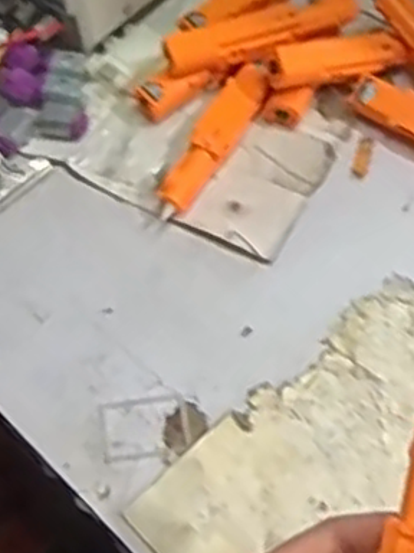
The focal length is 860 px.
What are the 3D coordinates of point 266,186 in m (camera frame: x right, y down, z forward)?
(0.035, -0.053, 0.515)

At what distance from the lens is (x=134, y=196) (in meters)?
0.508

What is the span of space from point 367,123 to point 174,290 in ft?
0.531

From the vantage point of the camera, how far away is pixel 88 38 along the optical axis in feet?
1.773

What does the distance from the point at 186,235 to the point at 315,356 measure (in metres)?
0.103

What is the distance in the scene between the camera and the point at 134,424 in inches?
17.42

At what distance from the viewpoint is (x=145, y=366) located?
45.8 centimetres

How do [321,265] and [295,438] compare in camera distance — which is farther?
[321,265]

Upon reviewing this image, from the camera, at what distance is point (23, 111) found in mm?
525

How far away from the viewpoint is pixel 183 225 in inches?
19.59

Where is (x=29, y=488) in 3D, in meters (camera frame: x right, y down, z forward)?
(-0.191, 0.228, 0.914)

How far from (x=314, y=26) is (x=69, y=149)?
0.548 feet

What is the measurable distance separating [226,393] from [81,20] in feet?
0.800

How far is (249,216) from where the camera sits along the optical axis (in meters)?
0.502

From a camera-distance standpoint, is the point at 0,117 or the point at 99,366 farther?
the point at 0,117

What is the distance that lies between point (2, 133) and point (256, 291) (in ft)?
0.585

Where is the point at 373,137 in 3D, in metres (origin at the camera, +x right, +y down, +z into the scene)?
(0.101, -0.084, 0.531)

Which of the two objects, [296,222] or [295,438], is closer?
[295,438]

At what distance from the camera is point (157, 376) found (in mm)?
455

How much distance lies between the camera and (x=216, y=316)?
47.2 cm

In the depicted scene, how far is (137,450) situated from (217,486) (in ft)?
0.149
